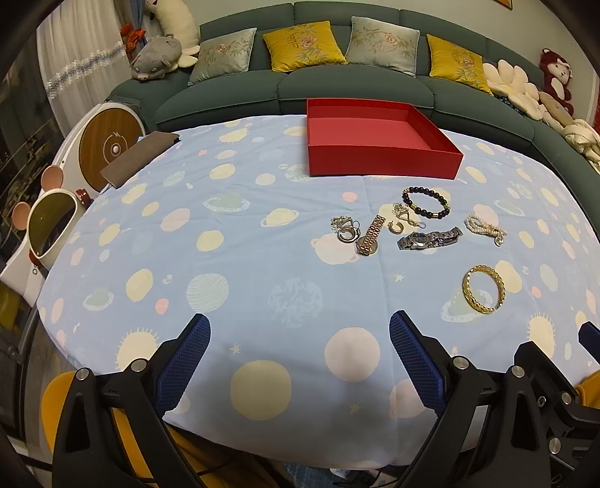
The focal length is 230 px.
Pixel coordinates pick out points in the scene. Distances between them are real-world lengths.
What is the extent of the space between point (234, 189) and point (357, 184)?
0.575 ft

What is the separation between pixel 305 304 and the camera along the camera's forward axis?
0.207m

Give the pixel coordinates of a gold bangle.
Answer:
(483,289)

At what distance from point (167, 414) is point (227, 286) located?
0.475 feet

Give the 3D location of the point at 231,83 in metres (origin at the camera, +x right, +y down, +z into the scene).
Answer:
(-0.342, -0.828, 0.888)

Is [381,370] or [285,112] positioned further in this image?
[285,112]

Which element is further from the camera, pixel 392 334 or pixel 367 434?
pixel 367 434

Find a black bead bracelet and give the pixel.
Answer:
(425, 202)

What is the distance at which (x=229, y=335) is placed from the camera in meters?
0.193

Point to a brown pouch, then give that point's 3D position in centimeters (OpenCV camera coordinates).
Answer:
[138, 158], at (-39.4, -22.8, 42.8)

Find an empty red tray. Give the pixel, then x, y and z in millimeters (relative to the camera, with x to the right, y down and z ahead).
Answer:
(382, 160), at (112, -128, 291)

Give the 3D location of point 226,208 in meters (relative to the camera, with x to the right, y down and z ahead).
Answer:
(-0.100, -0.059, 0.296)

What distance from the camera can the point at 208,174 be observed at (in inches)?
13.94

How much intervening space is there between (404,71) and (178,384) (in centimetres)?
148.1

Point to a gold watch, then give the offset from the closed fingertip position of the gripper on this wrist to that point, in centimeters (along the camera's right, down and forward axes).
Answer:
(371, 234), offset (7.6, -5.4, 11.3)

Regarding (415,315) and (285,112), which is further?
(285,112)

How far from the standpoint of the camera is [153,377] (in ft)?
0.199

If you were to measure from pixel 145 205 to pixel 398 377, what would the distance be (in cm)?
42.2

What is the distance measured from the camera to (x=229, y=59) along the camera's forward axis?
95.8 cm

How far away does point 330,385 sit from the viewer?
0.162 meters

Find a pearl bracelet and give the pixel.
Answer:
(485, 229)

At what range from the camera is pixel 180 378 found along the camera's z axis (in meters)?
0.074

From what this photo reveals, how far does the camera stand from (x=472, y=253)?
0.222m
